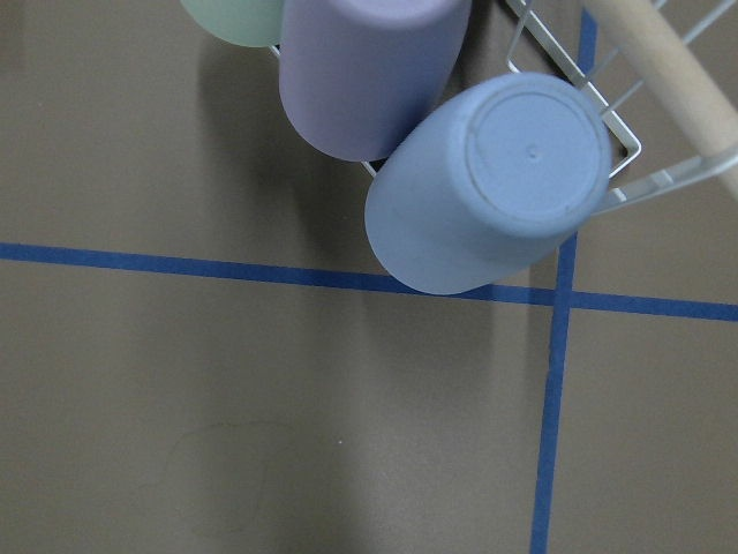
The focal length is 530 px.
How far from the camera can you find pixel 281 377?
0.319 meters

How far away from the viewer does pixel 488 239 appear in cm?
16.9

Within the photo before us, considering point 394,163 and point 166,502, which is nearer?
point 394,163

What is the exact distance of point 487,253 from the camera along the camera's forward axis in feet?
0.577

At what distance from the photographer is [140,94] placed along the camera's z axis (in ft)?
1.043

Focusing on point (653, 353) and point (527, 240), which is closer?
point (527, 240)

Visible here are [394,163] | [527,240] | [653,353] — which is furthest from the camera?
[653,353]

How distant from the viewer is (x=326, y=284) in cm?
31.8

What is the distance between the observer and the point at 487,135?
16.2 cm

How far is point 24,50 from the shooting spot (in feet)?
1.044

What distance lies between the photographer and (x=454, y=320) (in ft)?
1.043

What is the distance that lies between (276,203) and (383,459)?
0.166 meters

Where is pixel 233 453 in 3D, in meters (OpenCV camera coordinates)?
(-0.081, 0.107, 0.319)

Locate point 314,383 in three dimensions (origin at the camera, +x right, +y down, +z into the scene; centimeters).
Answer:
(-3.3, 6.5, 31.9)

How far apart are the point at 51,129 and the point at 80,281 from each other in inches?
3.64

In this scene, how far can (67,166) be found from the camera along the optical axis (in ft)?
1.045

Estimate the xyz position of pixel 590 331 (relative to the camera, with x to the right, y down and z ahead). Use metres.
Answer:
(0.132, 0.034, 0.318)

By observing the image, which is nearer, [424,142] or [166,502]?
[424,142]

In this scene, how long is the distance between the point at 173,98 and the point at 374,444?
239mm

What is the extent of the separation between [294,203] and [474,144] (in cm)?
17.4

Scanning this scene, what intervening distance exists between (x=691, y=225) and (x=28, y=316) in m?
0.401

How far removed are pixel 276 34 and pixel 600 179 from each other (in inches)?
6.61

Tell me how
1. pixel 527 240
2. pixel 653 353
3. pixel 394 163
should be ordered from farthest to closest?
pixel 653 353 > pixel 394 163 > pixel 527 240
